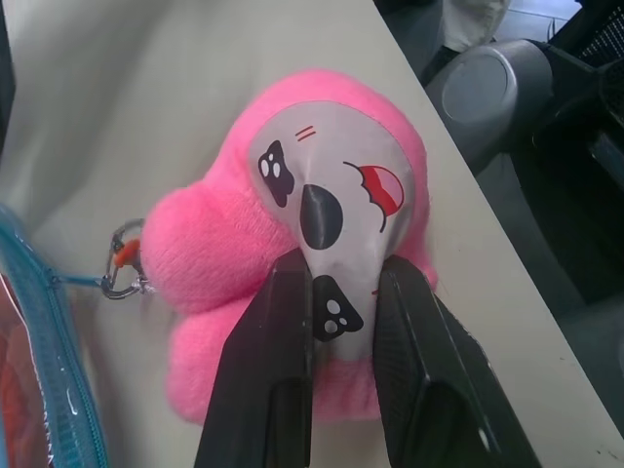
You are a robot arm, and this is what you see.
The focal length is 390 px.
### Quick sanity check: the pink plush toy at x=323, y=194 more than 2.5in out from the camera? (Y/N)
Y

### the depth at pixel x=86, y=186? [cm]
18.2cm

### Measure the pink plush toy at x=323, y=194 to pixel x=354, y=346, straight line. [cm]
3.2cm

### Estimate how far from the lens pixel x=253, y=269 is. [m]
0.096m

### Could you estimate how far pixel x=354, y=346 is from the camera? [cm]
7.9cm

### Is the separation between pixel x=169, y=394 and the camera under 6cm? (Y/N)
N

